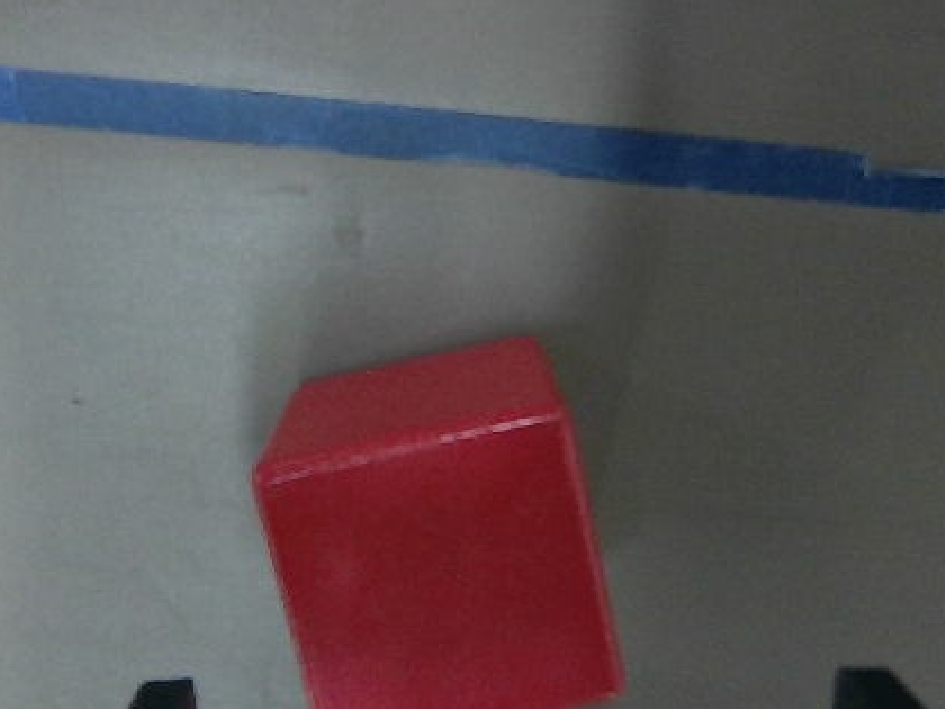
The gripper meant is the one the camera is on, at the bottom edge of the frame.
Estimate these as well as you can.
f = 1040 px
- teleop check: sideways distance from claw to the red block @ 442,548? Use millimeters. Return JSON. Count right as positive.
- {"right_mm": -10}
